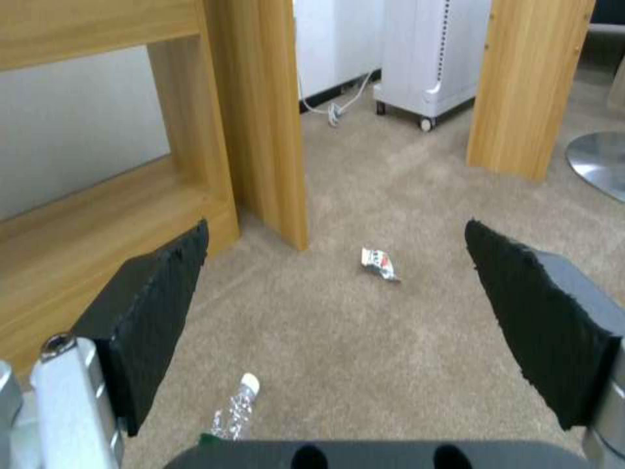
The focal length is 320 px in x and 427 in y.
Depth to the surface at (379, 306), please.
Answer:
About 27.1 in from the camera.
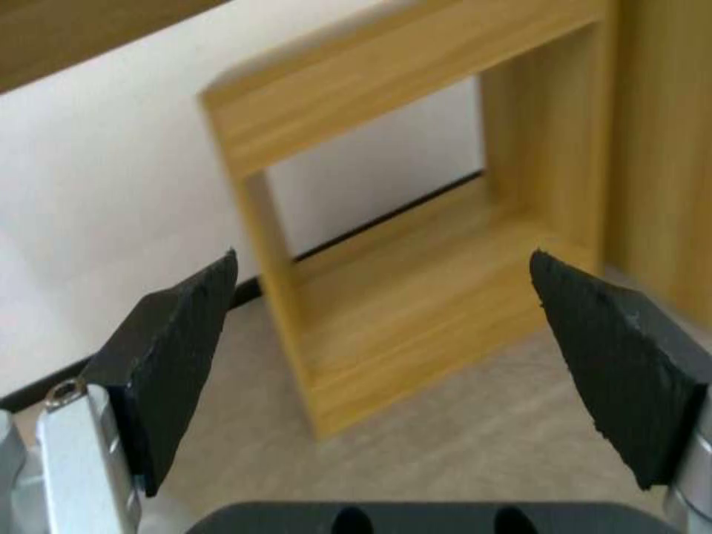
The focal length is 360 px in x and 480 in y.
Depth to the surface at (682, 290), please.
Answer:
About 23.8 in from the camera.
